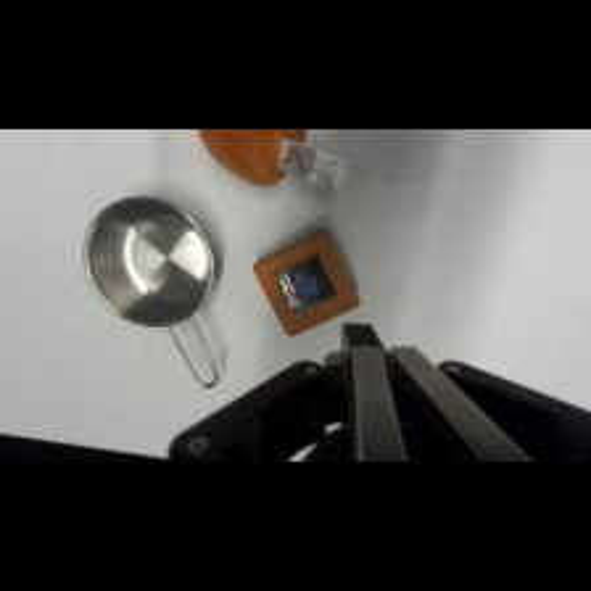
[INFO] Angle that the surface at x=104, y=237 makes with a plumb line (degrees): 13
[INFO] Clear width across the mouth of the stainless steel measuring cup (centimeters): 13
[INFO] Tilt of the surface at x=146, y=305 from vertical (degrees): 20
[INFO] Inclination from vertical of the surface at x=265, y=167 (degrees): 50
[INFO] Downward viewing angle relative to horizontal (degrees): 76
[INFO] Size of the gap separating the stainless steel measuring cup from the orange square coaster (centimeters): 4
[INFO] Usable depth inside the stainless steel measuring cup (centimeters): 5
